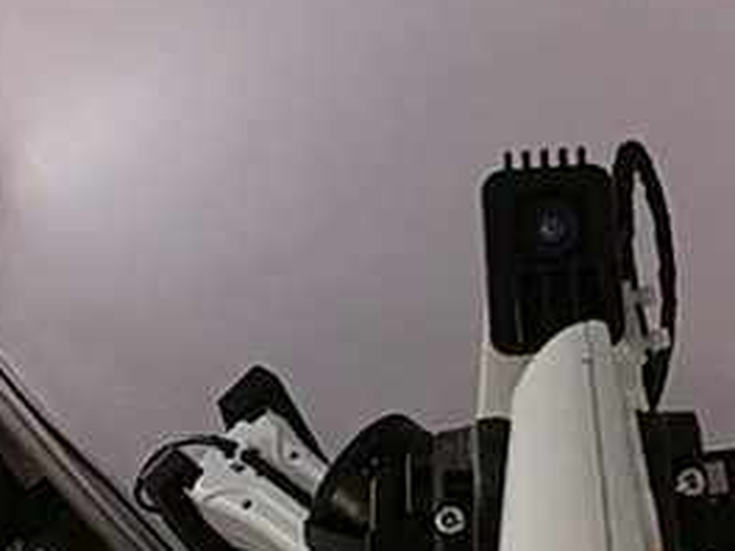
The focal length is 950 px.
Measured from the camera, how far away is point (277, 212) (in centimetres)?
76.6

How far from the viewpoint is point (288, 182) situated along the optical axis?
2.488 feet

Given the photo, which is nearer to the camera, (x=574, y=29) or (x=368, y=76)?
(x=574, y=29)

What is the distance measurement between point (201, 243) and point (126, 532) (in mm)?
281

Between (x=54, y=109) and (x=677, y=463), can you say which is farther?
(x=54, y=109)

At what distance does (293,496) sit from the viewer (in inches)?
17.53

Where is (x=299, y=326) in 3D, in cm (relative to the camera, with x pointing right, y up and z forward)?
(-5.6, -4.2, 78.0)

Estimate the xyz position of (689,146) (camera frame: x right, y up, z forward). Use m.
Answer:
(0.239, 0.098, 0.679)

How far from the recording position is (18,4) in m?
0.79

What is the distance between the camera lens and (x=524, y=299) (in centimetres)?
24.2

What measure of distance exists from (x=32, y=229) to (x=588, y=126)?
0.49 m

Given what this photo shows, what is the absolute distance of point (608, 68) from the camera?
68.2 cm

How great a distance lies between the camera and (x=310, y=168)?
75.2cm

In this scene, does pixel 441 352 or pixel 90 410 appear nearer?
pixel 441 352

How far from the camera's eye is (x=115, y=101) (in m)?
0.78

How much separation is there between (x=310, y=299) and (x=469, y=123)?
0.626 feet

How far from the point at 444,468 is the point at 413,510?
0.062 feet

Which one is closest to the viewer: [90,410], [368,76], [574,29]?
[574,29]

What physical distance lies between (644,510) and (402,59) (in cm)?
63.6

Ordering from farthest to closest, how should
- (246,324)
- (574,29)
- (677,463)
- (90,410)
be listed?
1. (90,410)
2. (246,324)
3. (574,29)
4. (677,463)

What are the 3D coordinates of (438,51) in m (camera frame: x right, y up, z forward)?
(0.052, 0.170, 0.710)

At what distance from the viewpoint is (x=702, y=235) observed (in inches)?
27.13

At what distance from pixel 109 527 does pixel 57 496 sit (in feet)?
0.57
